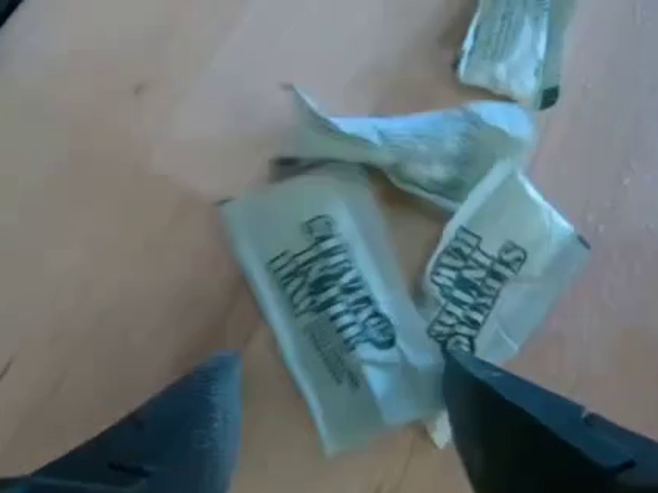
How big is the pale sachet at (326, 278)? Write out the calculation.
Actual span ≈ 6.1 cm
Edge pixels: (285, 180), (390, 426)
Span in the image = sqrt((390 - 285)^2 + (426 - 180)^2) = 267 px
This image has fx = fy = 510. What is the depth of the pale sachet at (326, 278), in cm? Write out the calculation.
Distance = focal length * actual span / span in the image = 510 * 6.1 / 267 = 11.7 cm
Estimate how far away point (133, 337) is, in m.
0.11
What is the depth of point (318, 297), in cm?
11.2
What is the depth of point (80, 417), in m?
0.11
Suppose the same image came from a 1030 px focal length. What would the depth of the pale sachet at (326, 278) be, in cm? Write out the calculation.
Distance = focal length * actual span / span in the image = 1030 * 6.1 / 267 = 23.5 cm
